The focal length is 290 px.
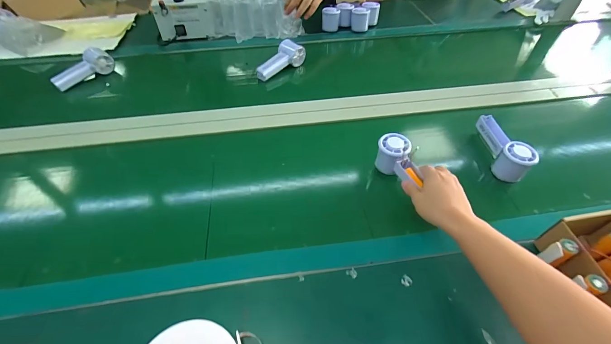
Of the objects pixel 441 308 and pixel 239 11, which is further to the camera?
pixel 239 11

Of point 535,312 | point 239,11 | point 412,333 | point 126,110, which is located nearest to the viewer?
point 535,312

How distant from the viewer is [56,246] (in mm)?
482

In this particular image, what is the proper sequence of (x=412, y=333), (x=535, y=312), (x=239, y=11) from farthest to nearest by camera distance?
(x=239, y=11), (x=412, y=333), (x=535, y=312)

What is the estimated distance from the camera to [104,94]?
860mm

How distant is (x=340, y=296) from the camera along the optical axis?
0.443m

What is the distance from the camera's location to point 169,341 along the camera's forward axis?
37.1cm

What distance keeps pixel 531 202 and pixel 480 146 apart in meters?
0.157

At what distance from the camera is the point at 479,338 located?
393 millimetres

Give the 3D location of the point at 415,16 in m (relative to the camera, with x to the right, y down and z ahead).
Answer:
(0.513, -0.724, 1.376)

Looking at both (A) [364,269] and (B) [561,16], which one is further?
(B) [561,16]

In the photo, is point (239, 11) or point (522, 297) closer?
point (522, 297)

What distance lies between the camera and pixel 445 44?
1293 mm

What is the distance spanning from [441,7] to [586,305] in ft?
4.775

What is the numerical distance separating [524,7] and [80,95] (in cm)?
153.3

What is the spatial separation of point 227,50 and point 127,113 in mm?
414

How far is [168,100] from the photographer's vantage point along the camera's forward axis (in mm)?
1065

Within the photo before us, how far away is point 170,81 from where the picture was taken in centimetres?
101.1

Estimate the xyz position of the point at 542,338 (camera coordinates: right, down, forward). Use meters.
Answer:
(0.230, 0.162, 0.286)

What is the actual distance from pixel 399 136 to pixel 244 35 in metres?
0.668

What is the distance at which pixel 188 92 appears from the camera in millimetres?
1065

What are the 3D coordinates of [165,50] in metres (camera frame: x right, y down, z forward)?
(-0.450, -0.392, 0.950)

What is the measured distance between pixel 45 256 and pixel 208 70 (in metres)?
0.737
